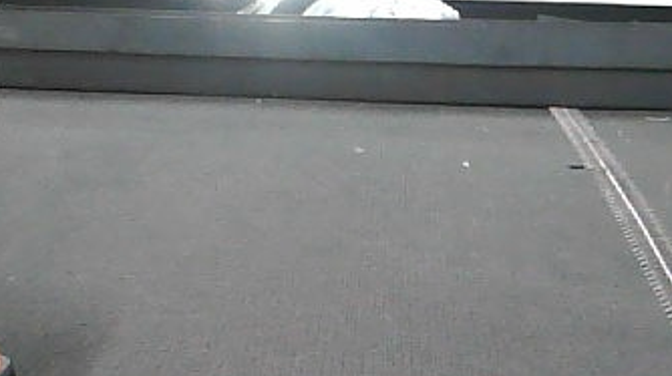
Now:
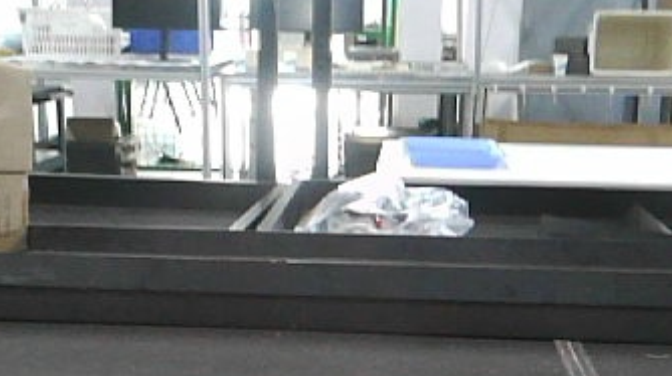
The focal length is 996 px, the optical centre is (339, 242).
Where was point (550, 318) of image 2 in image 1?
[545, 82]
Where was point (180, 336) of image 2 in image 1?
[154, 100]
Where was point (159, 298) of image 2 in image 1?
[132, 63]
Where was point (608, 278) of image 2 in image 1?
[609, 38]
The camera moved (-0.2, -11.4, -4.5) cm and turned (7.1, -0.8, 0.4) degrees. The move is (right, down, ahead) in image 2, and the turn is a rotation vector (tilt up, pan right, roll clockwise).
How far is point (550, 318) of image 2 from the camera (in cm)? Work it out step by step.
In image 1: (545, 82)
Lens distortion: small
Without the rotation = (545, 82) rotated by (-7.1, 0.8, -0.4) degrees = (556, 205)
Shift in y = 205 - 318 = -113 px
Pixels from centre = 205 - 242 = -37 px
Depth = (focal length * move down - pixels from centre * move ahead) / shift = (996 * (-11.4) - (-37) * (-4.5)) / (-113) = (-11354.4 - 166.5) / (-113) = -11520.9 / (-113) = 102.0 cm
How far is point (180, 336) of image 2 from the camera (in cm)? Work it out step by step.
In image 1: (154, 100)
Lens distortion: small
Without the rotation = (154, 100) rotated by (-7.1, 0.8, -0.4) degrees = (170, 226)
Shift in y = 226 - 336 = -110 px
Pixels from centre = 226 - 242 = -16 px
Depth = (focal length * move down - pixels from centre * move ahead) / shift = (996 * (-11.4) - (-16) * (-4.5)) / (-110) = (-11354.4 - 72) / (-110) = -11426.4 / (-110) = 103.9 cm
